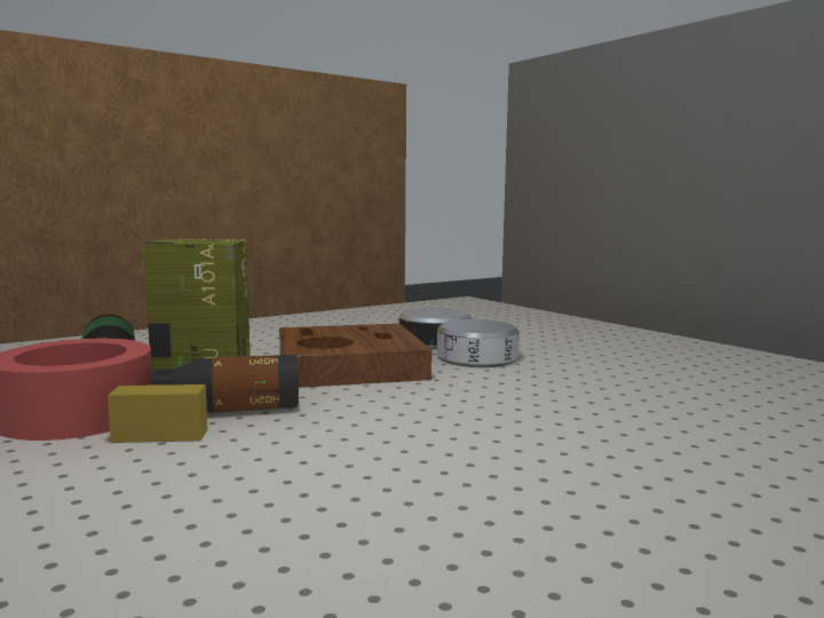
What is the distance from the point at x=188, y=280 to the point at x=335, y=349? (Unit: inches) 6.1 inches
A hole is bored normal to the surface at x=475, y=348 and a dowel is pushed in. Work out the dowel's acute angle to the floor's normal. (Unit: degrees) 90°
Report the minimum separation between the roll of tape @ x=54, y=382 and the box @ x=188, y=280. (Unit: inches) 2.9 inches
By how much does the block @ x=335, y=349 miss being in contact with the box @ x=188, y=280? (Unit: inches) 1.2 inches
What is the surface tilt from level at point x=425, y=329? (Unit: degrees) 90°
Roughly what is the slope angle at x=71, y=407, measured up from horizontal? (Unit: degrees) 90°
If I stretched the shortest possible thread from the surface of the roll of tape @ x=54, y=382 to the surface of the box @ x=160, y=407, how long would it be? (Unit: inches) 0.3 inches
